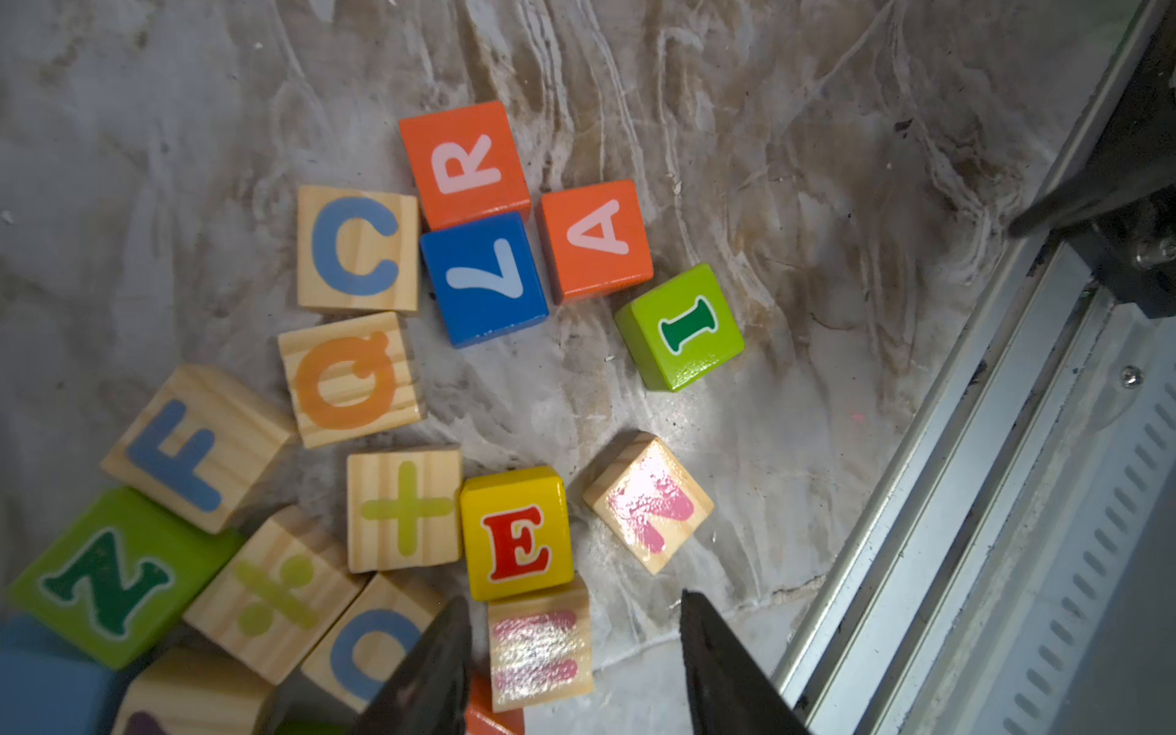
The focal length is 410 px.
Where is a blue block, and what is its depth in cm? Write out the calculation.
Position in the image: (479, 261)
Endpoints: (435, 293), (535, 264)
Apparent size = √((535 - 435)² + (293 - 264)²) = 104 px
True size ≈ 2.9 cm
Depth = focal length · true size / apparent size = 410 · 2.9 / 104 = 11.4 cm
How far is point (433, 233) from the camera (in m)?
0.12
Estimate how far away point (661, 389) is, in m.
0.13
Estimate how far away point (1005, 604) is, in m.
0.18
